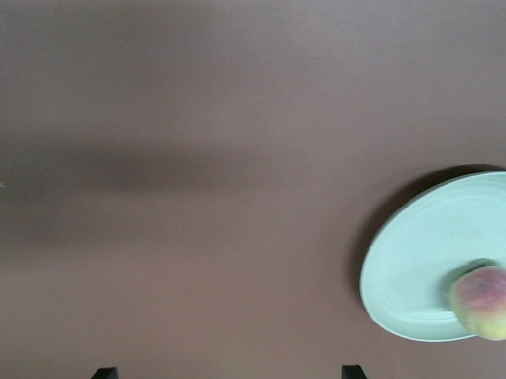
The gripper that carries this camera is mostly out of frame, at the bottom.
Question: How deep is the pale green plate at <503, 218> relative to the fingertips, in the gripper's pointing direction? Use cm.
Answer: 23 centimetres.

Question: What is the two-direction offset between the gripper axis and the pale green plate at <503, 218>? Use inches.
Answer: Right: 11 inches, then up: 2 inches.

